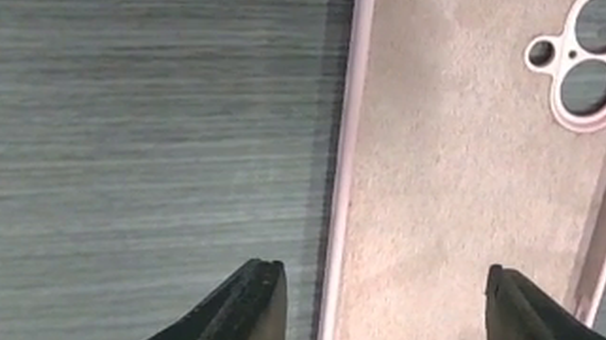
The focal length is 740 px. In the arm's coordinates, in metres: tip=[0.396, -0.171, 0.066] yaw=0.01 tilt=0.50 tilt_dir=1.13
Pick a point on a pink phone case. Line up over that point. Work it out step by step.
Pink phone case: at (471, 170)
Going straight down, the gripper lands at: (340, 181)
Offset right in the image ≈ 0.036 m
Offset up in the image ≈ 0.000 m
Image right, in the arm's axes = (cos(yaw), sin(yaw)) = (cos(0.01), sin(0.01)) = (1.000, 0.010)
Image up, in the arm's axes = (-sin(yaw), cos(yaw)) = (-0.010, 1.000)
Move = offset right × image right + offset up × image up = 0.036 × (1.000, 0.010) + 0.000 × (-0.010, 1.000) = (0.036, 0.000) m
New position = tip + move = (0.396, -0.171) + (0.036, 0.000) = (0.432, -0.171) m
Distance to move = √(0.036² + 0.000²) = 0.036 m
Lined up to begin with (within 0.02 m)? 0.036 ≥ 0.02, so no
